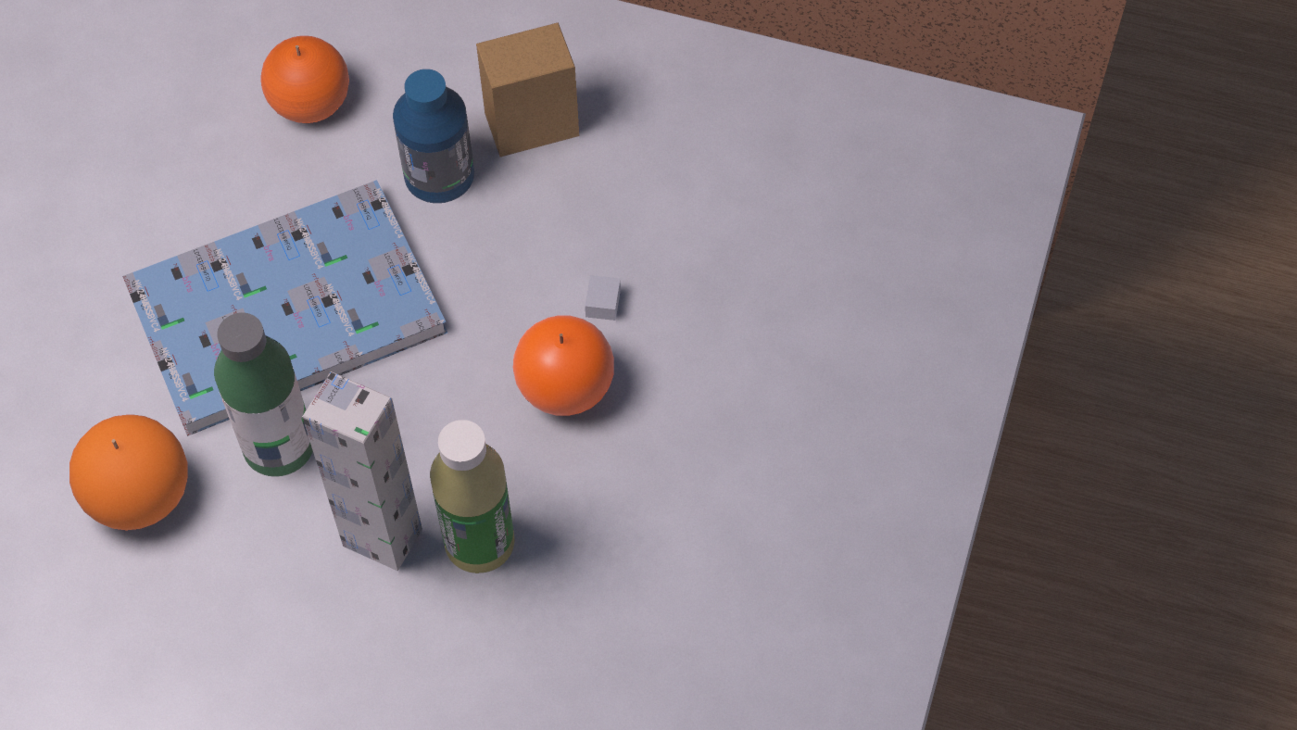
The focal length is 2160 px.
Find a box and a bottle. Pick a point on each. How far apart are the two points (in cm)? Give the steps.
Box: at (364, 470), depth ≈ 136.7 cm
Bottle: at (472, 499), depth ≈ 140.2 cm
Offset in the image plane ≈ 6.8 cm
Depth offset = 140.2 - 136.7 = 3.5 cm
Straight-line distance = √(offset in the image plane² + depth offset²) = √(6.8² + 3.5²) = 7.6 cm
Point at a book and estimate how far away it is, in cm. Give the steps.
Pixel: (300, 292)
Opposite edges: (155, 356), (412, 254)
Size in the image = √((412 - 155)² + (356 - 254)²) = 277 px
True size ≈ 20.2 cm
Distance from the camera = focal length · true size / size in the image = 2160 · 20.2 / 277 = 157.5 cm
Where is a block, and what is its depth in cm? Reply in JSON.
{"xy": [602, 297], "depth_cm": 158.9}
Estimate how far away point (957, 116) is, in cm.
168.6
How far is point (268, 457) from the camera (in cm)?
151.0
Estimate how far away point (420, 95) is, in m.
1.560
